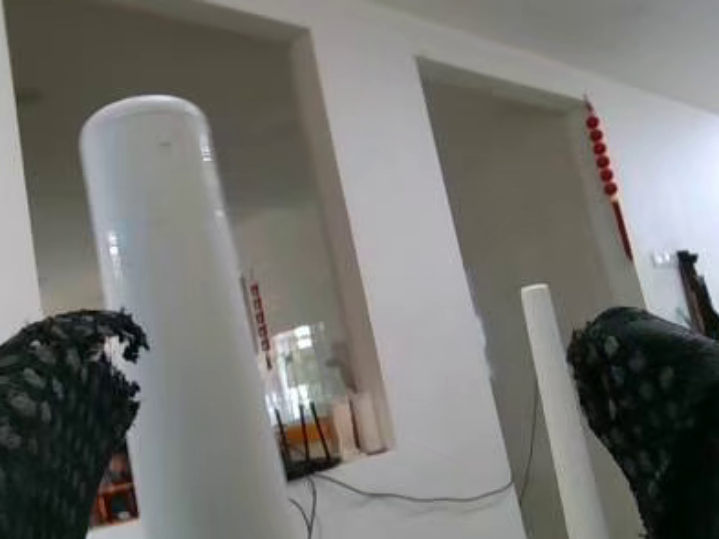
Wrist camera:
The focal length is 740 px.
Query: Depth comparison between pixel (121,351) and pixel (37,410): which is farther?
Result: pixel (121,351)
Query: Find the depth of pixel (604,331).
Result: about 9.3cm
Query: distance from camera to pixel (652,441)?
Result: about 8.2cm
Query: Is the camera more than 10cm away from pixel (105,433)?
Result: no
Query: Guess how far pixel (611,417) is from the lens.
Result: about 9.1cm
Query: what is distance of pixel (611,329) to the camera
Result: about 9.1cm
